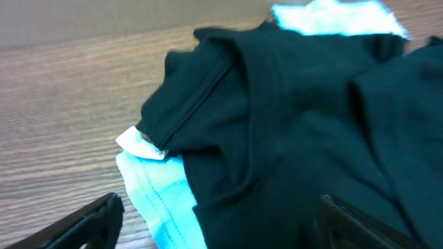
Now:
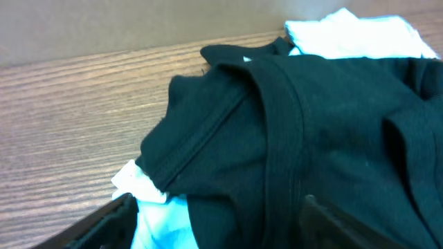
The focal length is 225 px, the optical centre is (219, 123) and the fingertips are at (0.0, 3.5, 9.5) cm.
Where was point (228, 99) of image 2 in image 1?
[217, 68]
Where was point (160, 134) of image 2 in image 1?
[158, 100]
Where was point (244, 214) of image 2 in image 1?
[231, 162]
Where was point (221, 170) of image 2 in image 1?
[212, 128]
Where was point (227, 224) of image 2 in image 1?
[217, 172]
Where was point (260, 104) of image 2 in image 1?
[244, 72]
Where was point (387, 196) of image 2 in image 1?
[353, 148]
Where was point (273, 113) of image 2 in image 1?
[255, 77]
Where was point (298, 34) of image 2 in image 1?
[283, 16]
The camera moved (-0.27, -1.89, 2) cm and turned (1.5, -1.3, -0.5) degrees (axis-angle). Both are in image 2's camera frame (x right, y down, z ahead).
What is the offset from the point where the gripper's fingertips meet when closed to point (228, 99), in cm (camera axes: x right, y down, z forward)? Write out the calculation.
Same point in image 1: (217, 68)
Lens distortion: small
With the camera's turn undone = (217, 68) rotated by (-1.5, 1.3, 0.5) degrees = (223, 74)
Shift in y = 74 - 99 = -25 px
Pixels from centre = 74 - 123 = -49 px
Depth = (focal length * move down - pixels from centre * move ahead) / shift = (225 * (-1.89) - (-49) * 2) / (-25) = (-425.25 - (-98)) / (-25) = -327.25 / (-25) = 13.1 cm
Right of the camera = (x - centre x) * depth / focal length = (228 - 219) * 13.1 / 225 = 0.5 cm
Down from the camera = (y - centre y) * depth / focal length = (99 - 123) * 13.1 / 225 = -1.4 cm
From the fingertips = (right, down, depth) - fingertips = (0.5, -1.4, 13.1) - (0.0, 3.5, 9.5) = (0.5, -4.9, 3.6) cm
Would closing now pinch that exact spot? no
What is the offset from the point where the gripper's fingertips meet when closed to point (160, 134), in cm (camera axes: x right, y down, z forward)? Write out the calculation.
Same point in image 1: (158, 100)
Lens distortion: small
With the camera's turn undone = (158, 100) rotated by (-1.5, 1.3, 0.5) degrees = (164, 106)
Shift in y = 106 - 134 = -28 px
Pixels from centre = 106 - 123 = -17 px
Depth = (focal length * move down - pixels from centre * move ahead) / shift = (225 * (-1.89) - (-17) * 2) / (-28) = (-425.25 - (-34)) / (-28) = -391.25 / (-28) = 14.0 cm
Right of the camera = (x - centre x) * depth / focal length = (160 - 219) * 14.0 / 225 = -3.7 cm
Down from the camera = (y - centre y) * depth / focal length = (134 - 123) * 14.0 / 225 = 0.7 cm
From the fingertips = (right, down, depth) - fingertips = (-3.7, 0.7, 14.0) - (0.0, 3.5, 9.5) = (-3.7, -2.8, 4.5) cm
Would closing now pinch that exact spot? no
